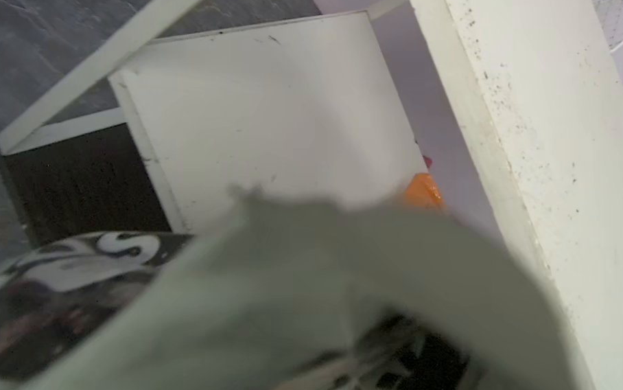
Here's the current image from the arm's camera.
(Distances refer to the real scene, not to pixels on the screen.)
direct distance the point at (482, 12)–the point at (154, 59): 17.6 centimetres.
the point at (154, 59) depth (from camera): 25.4 centimetres.
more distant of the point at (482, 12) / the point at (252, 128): The point at (252, 128).
